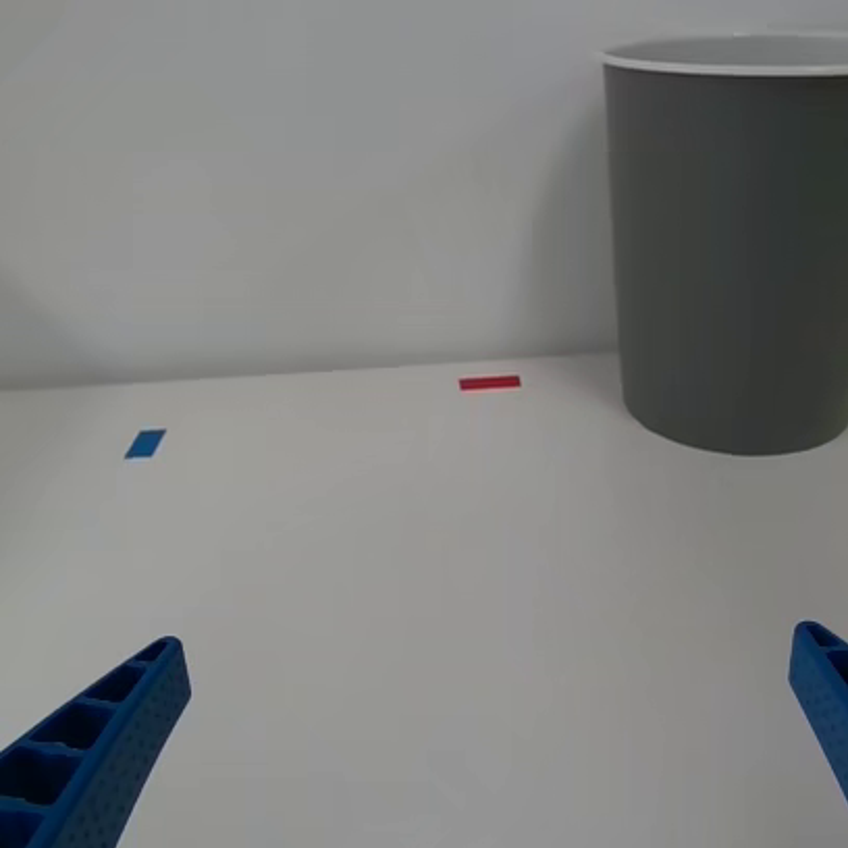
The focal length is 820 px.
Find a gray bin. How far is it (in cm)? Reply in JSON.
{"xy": [765, 252], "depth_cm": 43.3}
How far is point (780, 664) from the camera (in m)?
0.36
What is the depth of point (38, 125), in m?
0.56
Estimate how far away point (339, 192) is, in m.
0.60
